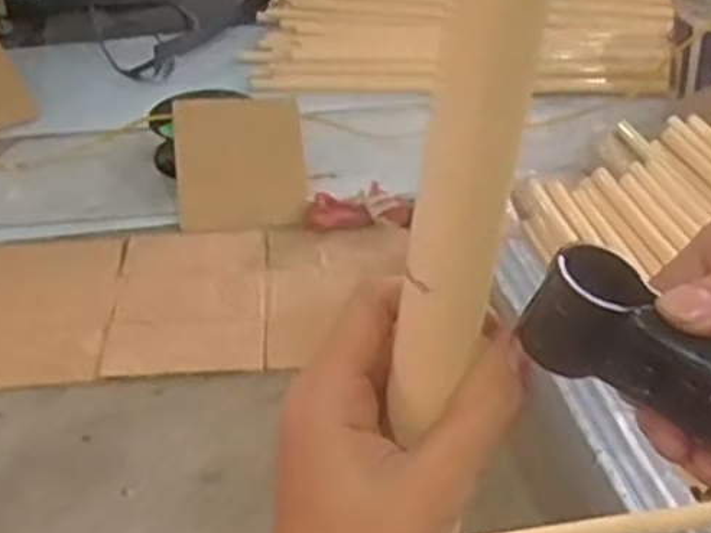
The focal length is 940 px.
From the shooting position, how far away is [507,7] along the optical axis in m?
0.241

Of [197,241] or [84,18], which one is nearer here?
[197,241]

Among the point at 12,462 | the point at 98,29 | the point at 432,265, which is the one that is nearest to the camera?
the point at 432,265

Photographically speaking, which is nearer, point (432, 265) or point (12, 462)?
point (432, 265)

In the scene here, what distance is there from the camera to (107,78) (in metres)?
2.343

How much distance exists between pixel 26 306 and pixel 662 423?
4.847 ft

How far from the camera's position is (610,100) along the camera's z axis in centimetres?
216.3

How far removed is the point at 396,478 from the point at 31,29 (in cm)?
258.5

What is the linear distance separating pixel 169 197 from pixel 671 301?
1.680 metres

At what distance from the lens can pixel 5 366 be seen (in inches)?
59.16

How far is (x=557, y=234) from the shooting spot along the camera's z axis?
1461 millimetres

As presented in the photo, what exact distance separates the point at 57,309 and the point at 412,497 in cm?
142.3

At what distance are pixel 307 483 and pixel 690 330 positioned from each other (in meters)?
0.128

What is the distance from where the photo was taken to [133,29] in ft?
7.991

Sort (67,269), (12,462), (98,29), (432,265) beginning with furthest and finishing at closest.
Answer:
(98,29) → (67,269) → (12,462) → (432,265)

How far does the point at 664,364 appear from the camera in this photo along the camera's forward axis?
289 millimetres

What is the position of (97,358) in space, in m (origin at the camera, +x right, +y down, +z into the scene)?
(-0.412, 0.148, 1.514)

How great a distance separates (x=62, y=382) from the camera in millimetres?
1480

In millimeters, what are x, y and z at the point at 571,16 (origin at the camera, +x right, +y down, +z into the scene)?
(612, -708, 2630)

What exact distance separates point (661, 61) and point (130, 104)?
4.228ft

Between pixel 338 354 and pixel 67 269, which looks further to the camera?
pixel 67 269

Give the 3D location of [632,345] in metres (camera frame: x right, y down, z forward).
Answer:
(0.087, 0.025, 0.290)

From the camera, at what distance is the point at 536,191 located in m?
1.556
